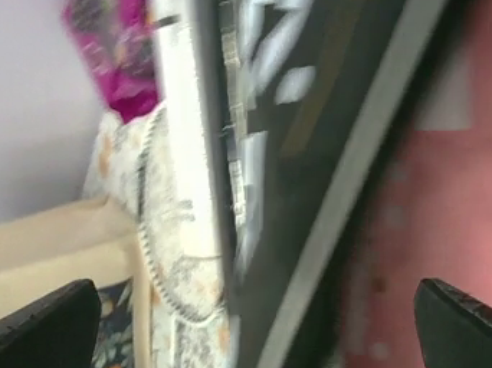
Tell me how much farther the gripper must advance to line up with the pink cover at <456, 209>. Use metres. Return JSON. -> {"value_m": 0.09}
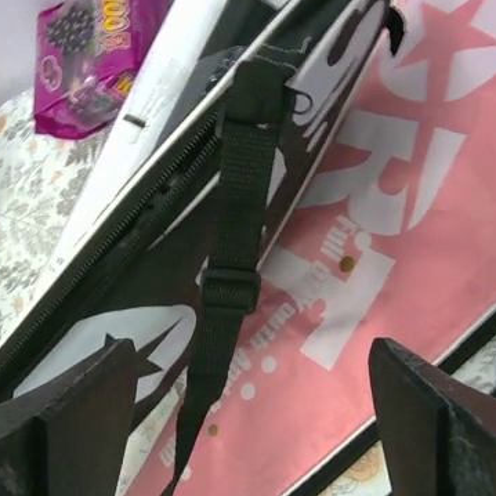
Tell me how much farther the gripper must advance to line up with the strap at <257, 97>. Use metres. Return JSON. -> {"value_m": 0.09}
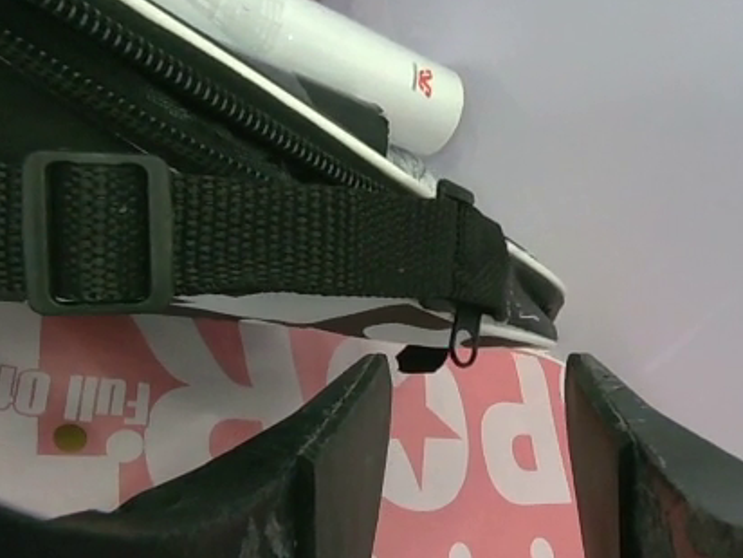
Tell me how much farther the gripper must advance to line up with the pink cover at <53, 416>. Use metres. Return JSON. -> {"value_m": 0.05}
